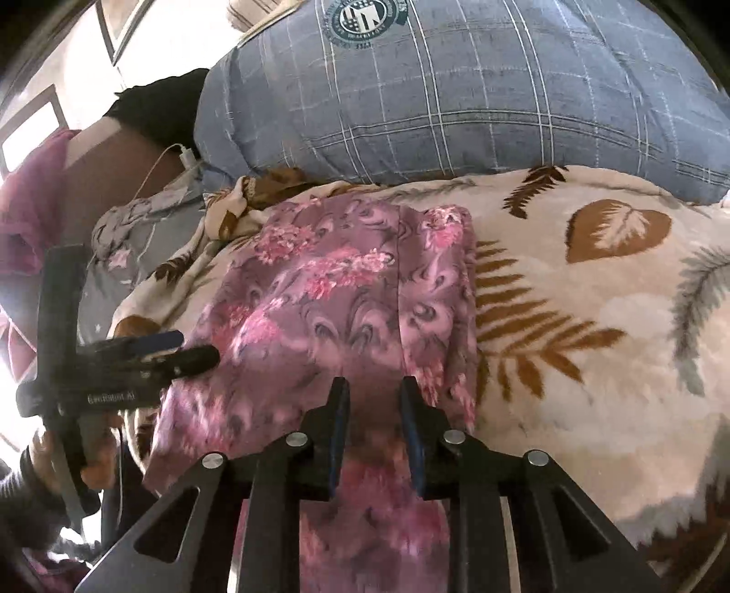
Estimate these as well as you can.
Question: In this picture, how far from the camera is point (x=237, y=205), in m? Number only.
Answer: 0.420

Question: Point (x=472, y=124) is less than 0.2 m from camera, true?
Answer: no

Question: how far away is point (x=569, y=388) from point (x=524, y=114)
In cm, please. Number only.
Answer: 34.2

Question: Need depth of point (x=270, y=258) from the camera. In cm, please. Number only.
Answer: 21.8

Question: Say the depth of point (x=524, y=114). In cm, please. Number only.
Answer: 25.1

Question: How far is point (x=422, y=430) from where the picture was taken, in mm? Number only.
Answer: 80

